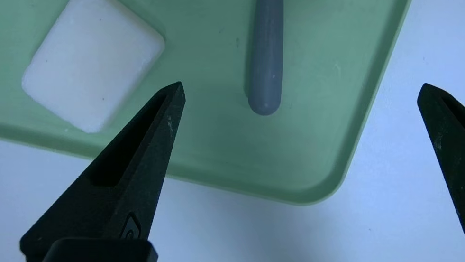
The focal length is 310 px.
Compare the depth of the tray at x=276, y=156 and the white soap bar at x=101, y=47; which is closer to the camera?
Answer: white soap bar
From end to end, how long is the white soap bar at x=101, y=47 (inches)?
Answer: 3.4
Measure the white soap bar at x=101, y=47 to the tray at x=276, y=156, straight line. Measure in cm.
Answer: 14.7
